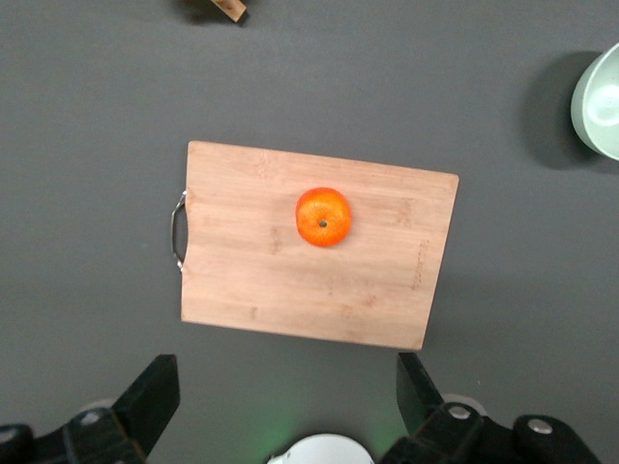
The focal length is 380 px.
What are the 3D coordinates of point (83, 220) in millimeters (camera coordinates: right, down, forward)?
(-296, -20, 482)

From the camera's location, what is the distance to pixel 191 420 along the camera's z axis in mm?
551

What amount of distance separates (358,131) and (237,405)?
41.8 cm

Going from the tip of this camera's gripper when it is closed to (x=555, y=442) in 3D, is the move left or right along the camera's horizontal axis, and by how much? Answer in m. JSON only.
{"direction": "right", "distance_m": 0.069}

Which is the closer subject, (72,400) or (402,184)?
(402,184)

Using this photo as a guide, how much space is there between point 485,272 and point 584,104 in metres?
0.22

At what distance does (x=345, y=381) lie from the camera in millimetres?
531

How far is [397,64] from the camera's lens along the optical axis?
1.421 feet

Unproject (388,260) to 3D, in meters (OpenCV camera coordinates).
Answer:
(0.096, 0.031, 0.476)

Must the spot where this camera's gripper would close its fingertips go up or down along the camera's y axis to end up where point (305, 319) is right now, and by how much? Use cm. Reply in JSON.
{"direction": "down", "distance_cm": 4.9}

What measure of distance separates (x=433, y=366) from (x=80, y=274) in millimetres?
500

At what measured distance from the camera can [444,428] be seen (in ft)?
0.32

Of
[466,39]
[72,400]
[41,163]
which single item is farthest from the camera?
[72,400]

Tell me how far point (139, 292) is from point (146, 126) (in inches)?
8.60

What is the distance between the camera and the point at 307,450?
1.781 ft

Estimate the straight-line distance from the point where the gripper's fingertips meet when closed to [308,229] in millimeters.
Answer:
260

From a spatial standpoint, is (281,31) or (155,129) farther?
(155,129)

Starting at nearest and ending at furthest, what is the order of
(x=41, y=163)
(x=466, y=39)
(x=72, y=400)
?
(x=466, y=39) → (x=41, y=163) → (x=72, y=400)

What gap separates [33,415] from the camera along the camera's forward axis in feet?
1.81

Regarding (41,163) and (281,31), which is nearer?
(281,31)

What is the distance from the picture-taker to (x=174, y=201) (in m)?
0.47

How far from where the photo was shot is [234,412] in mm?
546

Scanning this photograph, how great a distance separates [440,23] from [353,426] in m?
0.55

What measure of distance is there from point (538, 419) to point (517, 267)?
443 millimetres

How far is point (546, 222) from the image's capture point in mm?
474

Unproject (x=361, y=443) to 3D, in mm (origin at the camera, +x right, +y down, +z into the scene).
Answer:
(73, 309, 556)

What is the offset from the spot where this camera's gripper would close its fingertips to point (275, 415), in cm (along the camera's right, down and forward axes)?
(-4.4, 20.0, 38.2)
